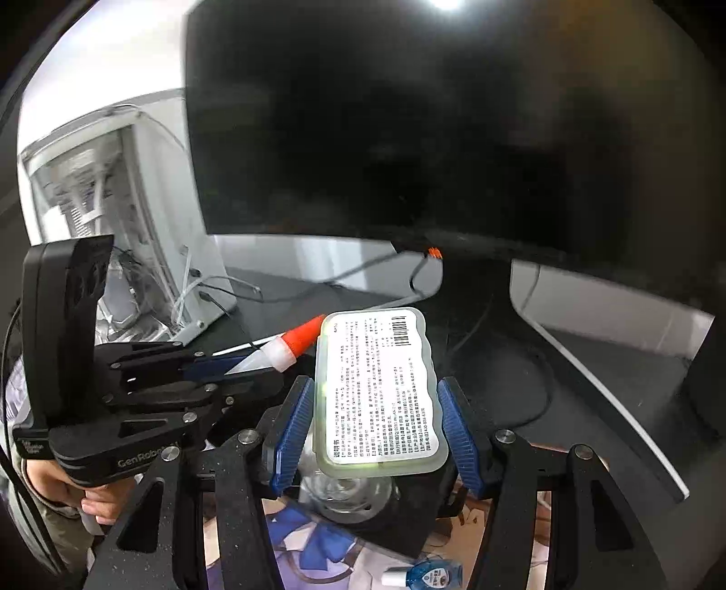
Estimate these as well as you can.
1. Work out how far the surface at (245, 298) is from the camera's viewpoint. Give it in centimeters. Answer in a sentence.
From where the picture was taken, the surface at (245, 298) is about 50.0 centimeters away.
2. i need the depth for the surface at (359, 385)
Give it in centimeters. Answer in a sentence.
Looking through the camera, the surface at (359, 385) is about 11.2 centimeters away.
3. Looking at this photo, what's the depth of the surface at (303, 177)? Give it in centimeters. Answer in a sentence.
The surface at (303, 177) lies at roughly 19.6 centimeters from the camera.
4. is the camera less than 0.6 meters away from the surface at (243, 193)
yep
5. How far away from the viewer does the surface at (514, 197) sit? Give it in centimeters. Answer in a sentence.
The range from the camera to the surface at (514, 197) is 13.4 centimeters.
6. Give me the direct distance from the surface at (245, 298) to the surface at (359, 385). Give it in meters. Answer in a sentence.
The distance separating the surface at (245, 298) and the surface at (359, 385) is roughly 0.464 meters.
